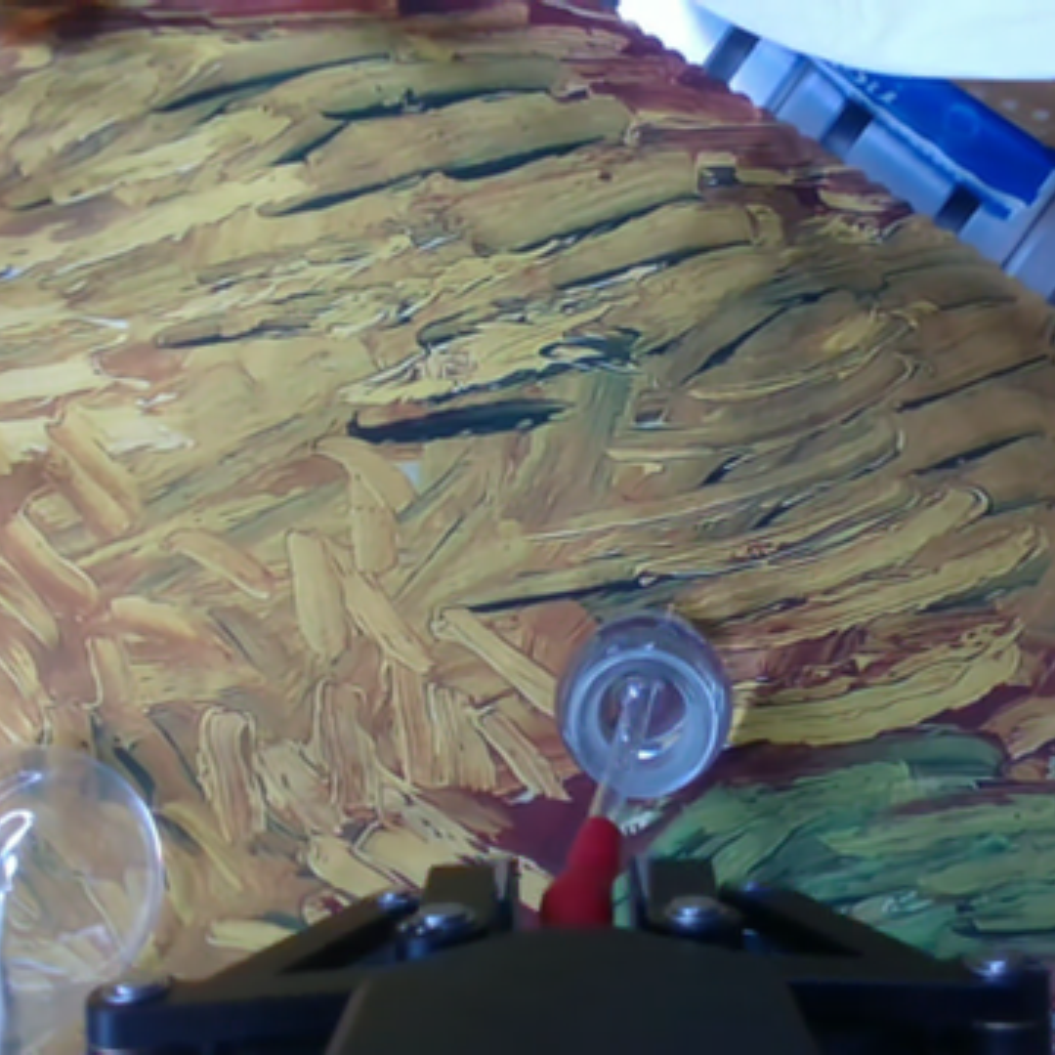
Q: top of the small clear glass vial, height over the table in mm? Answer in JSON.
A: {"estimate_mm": 67}
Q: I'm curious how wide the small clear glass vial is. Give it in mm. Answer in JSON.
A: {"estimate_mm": 43}
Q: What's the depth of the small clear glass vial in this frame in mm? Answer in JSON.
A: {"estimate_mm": 322}
